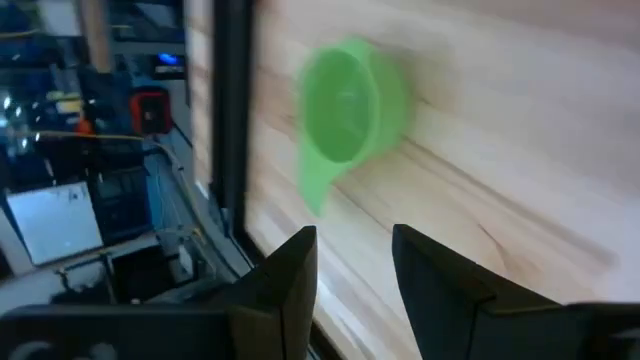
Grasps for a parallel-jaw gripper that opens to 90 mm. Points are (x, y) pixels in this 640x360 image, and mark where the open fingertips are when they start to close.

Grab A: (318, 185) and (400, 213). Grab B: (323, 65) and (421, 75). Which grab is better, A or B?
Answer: B

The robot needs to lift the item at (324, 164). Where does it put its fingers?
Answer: [[359, 39], [371, 171]]

